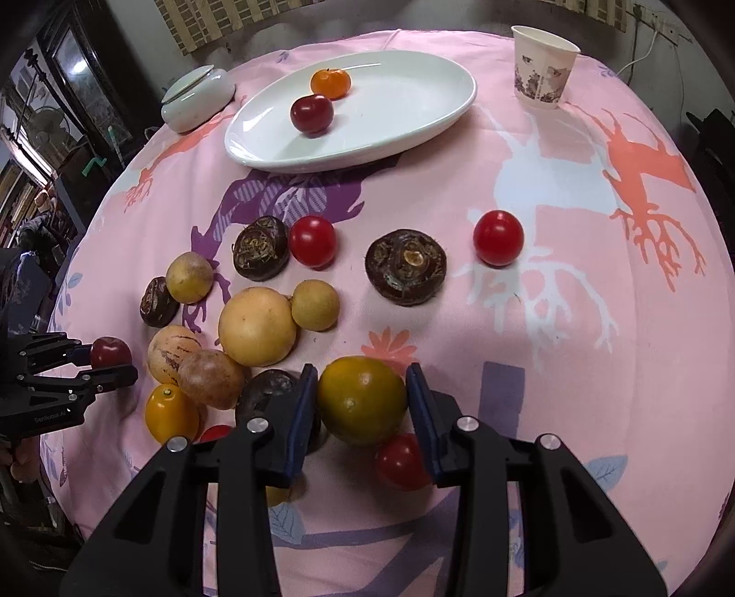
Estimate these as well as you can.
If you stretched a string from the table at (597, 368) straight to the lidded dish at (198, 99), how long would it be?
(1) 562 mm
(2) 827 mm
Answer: 1
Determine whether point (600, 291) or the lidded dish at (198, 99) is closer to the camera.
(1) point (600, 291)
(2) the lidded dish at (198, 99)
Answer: 1
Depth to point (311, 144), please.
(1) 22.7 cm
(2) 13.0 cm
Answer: 1
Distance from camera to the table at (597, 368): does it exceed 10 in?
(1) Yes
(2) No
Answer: 2
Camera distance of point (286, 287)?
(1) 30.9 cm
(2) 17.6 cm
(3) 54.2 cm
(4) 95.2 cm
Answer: 2
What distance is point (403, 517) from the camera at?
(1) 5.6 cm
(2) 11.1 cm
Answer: 2
